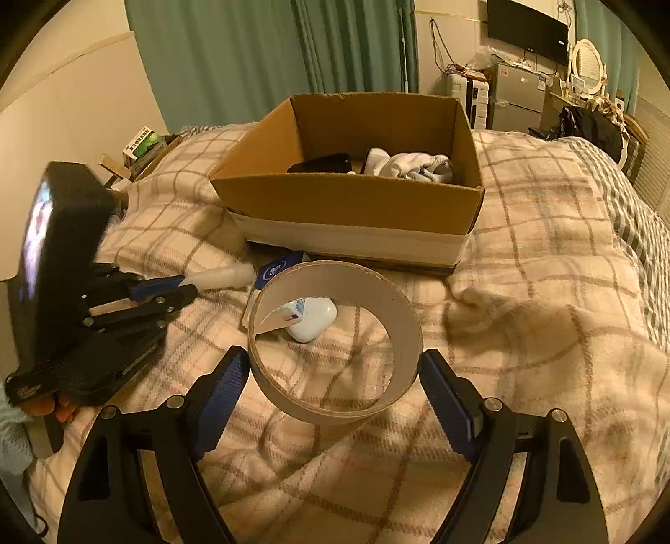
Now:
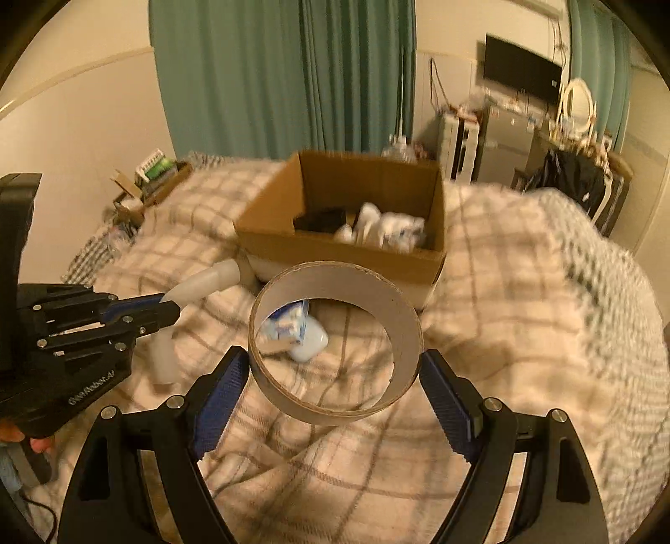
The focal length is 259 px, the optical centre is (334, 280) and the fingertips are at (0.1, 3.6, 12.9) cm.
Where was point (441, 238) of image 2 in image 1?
[476, 170]
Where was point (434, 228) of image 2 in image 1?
[462, 163]
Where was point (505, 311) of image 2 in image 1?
[555, 269]
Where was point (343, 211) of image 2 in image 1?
[348, 157]
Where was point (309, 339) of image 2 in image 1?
[311, 312]
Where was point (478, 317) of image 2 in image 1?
[524, 276]
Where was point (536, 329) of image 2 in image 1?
[595, 290]
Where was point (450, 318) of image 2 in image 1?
[490, 278]
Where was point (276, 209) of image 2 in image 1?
[264, 159]
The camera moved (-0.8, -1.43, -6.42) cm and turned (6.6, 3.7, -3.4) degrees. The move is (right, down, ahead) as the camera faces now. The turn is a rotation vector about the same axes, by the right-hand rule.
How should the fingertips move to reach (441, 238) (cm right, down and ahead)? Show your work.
In image 1: (476, 170)
Lens distortion: too large to triangulate
Depth by eye ≈ 24.0 cm
Right of the camera ≈ 10.7 cm
Down from the camera ≈ -4.2 cm
Offset = (right, down, depth) − fingertips = (10.7, -4.2, 24.0) − (0.1, 3.6, 12.9) = (10.6, -7.8, 11.1) cm
Would the fingertips close on that exact spot? no
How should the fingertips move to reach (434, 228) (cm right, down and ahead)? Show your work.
In image 1: (462, 163)
Lens distortion: too large to triangulate
Depth by eye ≈ 29.1 cm
Right of the camera ≈ 12.0 cm
Down from the camera ≈ -6.3 cm
Offset = (right, down, depth) − fingertips = (12.0, -6.3, 29.1) − (0.1, 3.6, 12.9) = (11.9, -9.9, 16.2) cm
Would the fingertips close on that exact spot? no
